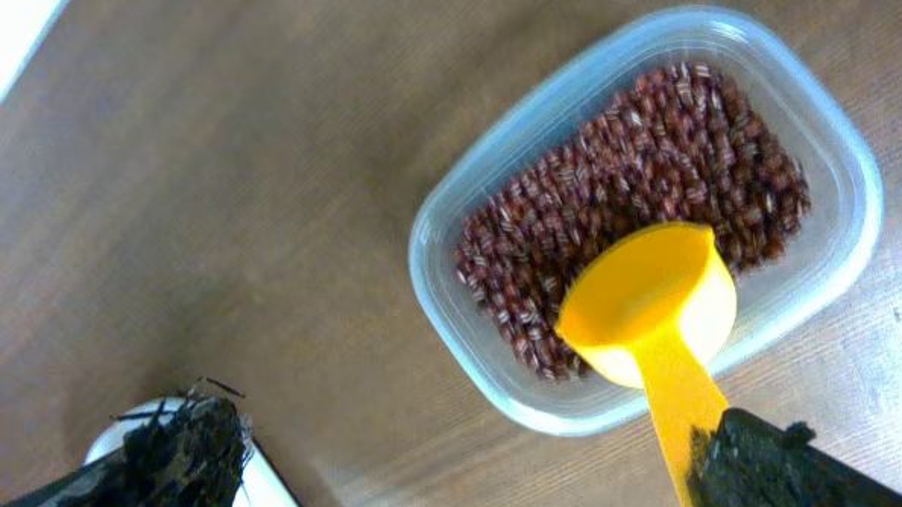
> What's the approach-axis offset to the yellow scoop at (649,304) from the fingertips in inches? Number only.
2.9
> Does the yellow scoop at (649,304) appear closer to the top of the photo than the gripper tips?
yes
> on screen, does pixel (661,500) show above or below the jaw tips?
below
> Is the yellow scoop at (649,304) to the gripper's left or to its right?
right
